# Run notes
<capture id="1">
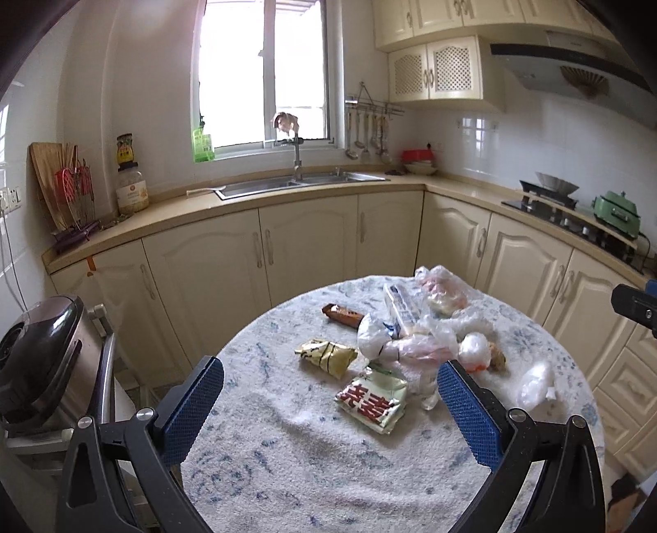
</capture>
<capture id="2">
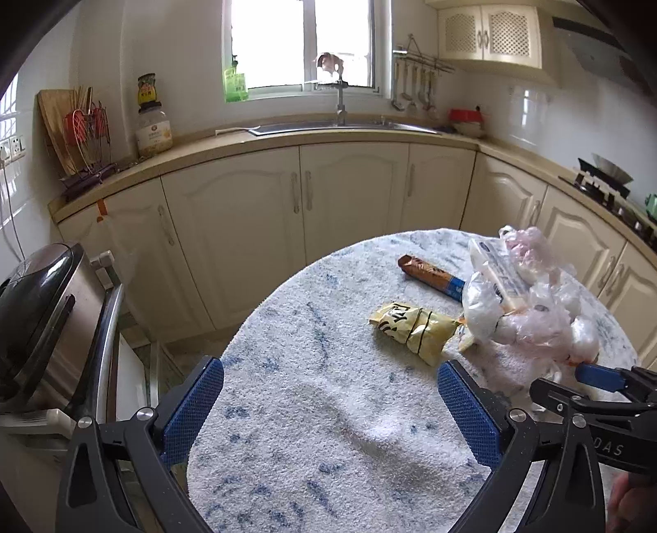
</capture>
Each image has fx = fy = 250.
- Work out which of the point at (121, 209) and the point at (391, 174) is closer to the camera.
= point at (121, 209)
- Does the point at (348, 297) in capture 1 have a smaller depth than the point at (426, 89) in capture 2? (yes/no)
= yes
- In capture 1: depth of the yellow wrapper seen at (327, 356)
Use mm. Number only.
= 344
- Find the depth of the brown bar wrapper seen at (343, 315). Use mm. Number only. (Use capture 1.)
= 433
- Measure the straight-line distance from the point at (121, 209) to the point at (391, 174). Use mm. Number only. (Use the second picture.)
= 1139
